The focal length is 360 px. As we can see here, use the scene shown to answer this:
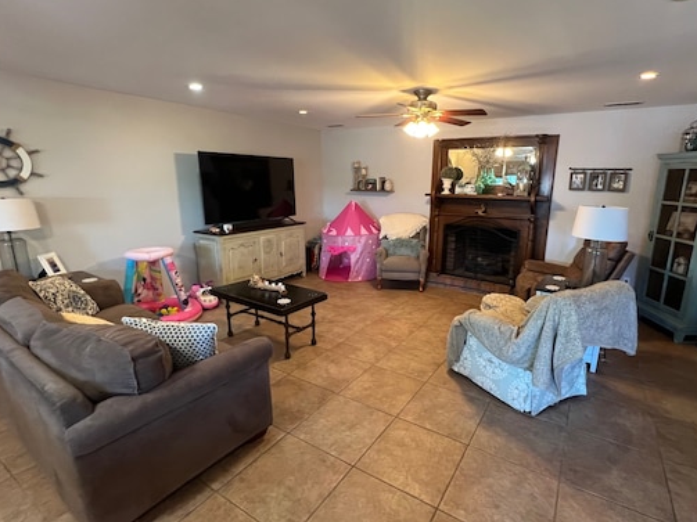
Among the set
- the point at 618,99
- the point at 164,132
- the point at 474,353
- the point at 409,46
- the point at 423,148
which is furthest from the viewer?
the point at 423,148

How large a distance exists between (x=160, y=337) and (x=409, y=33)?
6.96ft

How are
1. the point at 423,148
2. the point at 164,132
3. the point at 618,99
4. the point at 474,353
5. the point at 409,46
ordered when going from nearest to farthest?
the point at 409,46, the point at 474,353, the point at 618,99, the point at 164,132, the point at 423,148

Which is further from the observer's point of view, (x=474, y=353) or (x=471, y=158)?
(x=471, y=158)

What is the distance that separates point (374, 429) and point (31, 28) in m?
3.12

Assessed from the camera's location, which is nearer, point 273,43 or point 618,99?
point 273,43

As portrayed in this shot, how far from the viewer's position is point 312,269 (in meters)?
5.99

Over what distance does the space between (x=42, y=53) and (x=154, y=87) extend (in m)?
0.97

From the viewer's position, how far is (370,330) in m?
3.65

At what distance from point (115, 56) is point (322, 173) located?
390cm

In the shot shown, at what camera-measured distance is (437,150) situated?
199 inches

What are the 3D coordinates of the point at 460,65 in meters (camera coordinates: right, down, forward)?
(0.83, -1.41, 2.48)

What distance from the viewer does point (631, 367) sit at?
2.82 meters

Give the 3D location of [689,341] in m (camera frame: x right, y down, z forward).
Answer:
(3.37, 0.79, 3.17)

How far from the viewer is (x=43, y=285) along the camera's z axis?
2857mm

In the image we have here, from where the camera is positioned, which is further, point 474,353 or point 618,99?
point 618,99

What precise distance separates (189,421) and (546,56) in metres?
3.00

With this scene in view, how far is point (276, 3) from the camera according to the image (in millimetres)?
1751

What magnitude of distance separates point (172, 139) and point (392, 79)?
282cm

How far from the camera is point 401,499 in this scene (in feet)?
5.75

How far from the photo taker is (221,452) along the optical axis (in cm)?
198

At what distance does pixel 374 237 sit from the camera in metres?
5.37

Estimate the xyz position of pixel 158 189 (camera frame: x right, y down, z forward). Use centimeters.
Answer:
(-214, -83, 435)
